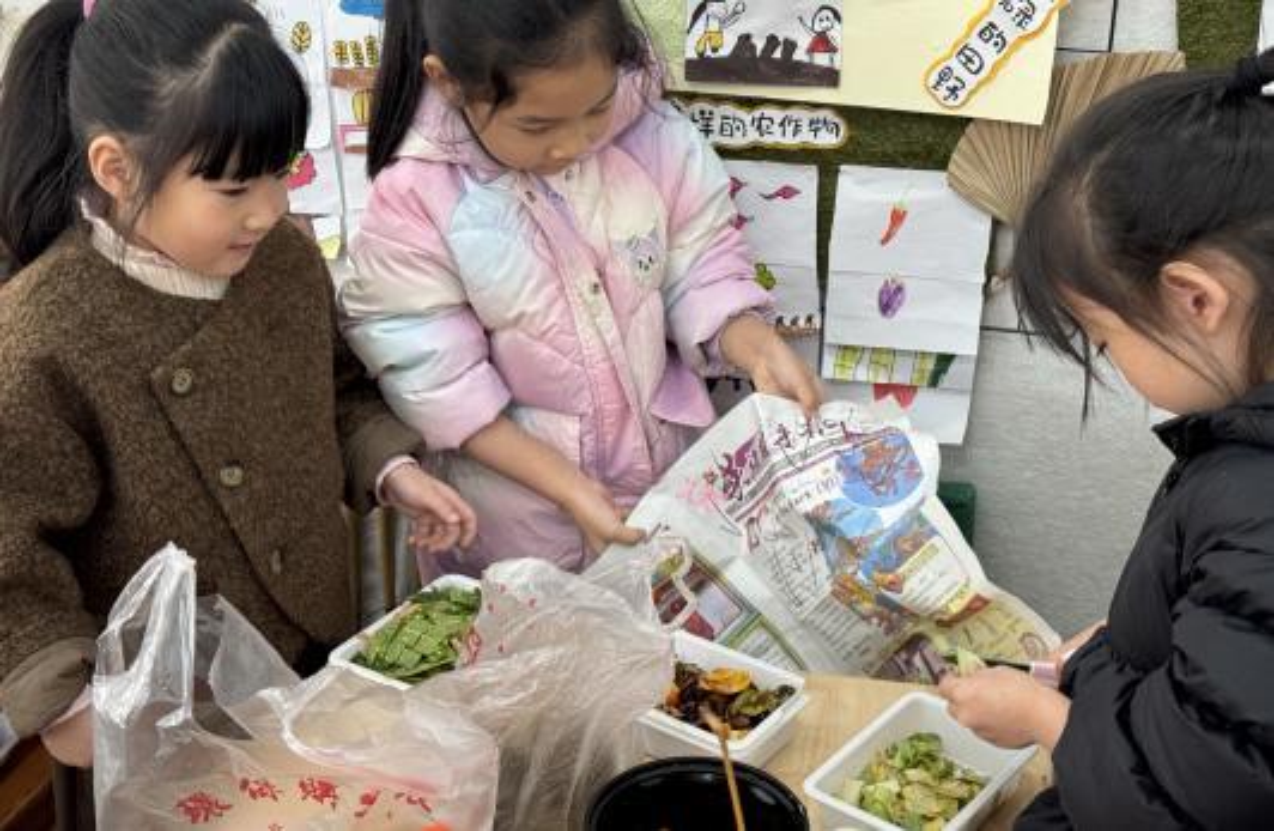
The range from the camera to the pink and white puffer jacket located at column 549, row 310 is 2.11 meters.
In this image, the depth of the white foam food container located at column 702, row 741 is roughly 1.73 meters.
The estimated distance from the pink and white puffer jacket located at column 549, row 310 to the woven palm leaf fan located at column 1030, row 147 is 0.53 meters.
The distance from the camera to pixel column 1042, row 556 is 2.39 meters.
